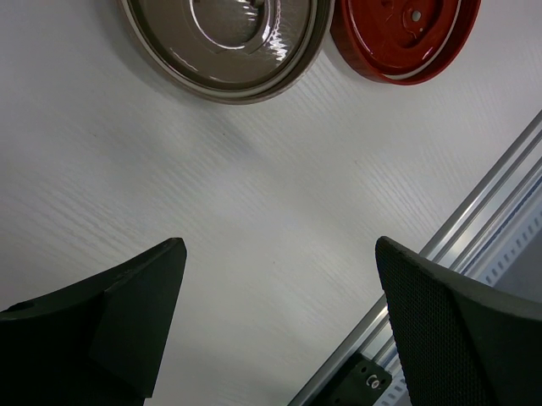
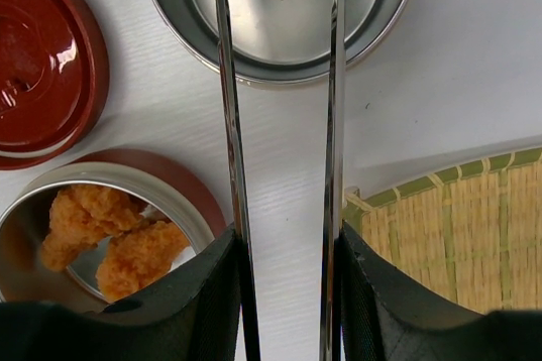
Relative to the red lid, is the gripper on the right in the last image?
Yes

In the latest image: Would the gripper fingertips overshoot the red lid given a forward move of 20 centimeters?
Yes

